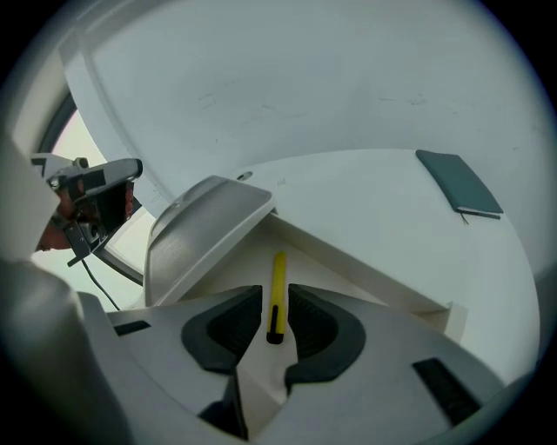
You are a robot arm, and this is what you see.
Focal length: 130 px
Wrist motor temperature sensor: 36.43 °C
Input: So how far away from us is the spot at pixel 232,202 in this picture?
Output: ~168 mm
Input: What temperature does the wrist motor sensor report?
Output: The wrist motor sensor reports 36.43 °C.
Input: Camera distance of the yellow utility knife near 278,286?
Output: ~150 mm
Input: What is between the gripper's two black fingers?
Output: A slim yellow object with a black end
Input: Which is at a greater distance from the camera, the spot at pixel 200,184 or the spot at pixel 352,113?
Output: The spot at pixel 352,113
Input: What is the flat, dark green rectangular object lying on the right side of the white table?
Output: It is a notebook.
Input: How far off is the yellow utility knife near 278,286 from the spot at pixel 200,184?
Output: ~278 mm
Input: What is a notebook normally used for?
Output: Writing notes
